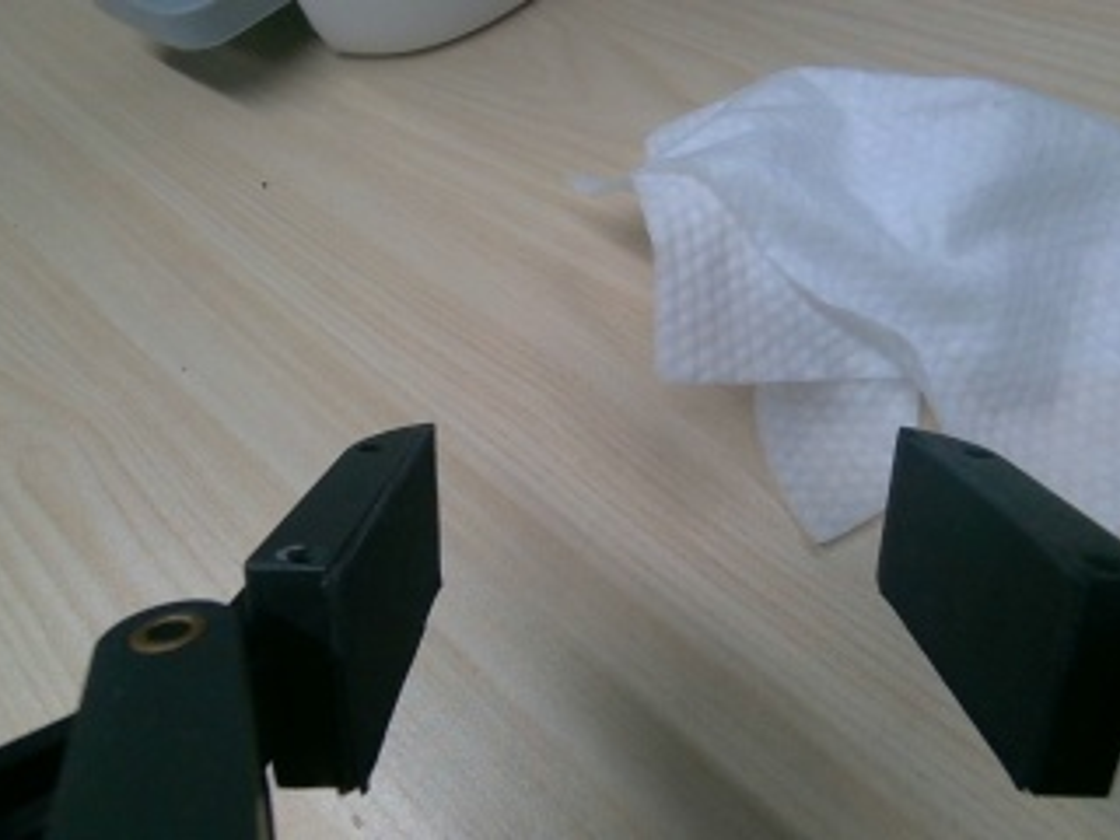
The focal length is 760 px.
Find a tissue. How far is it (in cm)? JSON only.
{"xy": [971, 264], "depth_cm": 13.9}
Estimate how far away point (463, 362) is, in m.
0.171
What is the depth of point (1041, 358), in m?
0.144
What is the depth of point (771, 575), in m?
0.137
